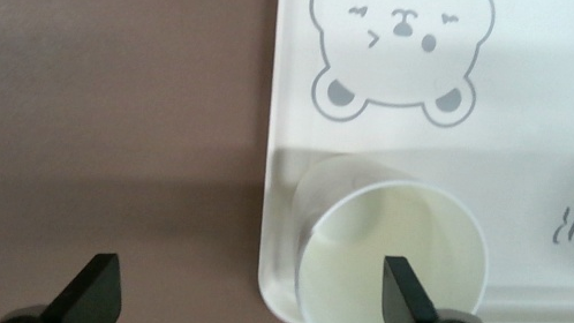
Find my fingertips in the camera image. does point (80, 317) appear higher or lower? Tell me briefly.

In the camera image, point (80, 317) appears lower than the fingertips.

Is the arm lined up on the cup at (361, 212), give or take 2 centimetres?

No.

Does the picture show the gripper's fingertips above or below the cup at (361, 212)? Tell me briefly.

In the picture, the gripper's fingertips are below the cup at (361, 212).

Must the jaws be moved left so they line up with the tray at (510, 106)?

No.

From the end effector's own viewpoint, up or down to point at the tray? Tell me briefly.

Shift up.

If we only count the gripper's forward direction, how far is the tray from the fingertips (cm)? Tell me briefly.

The tray is 9.4 centimetres ahead.

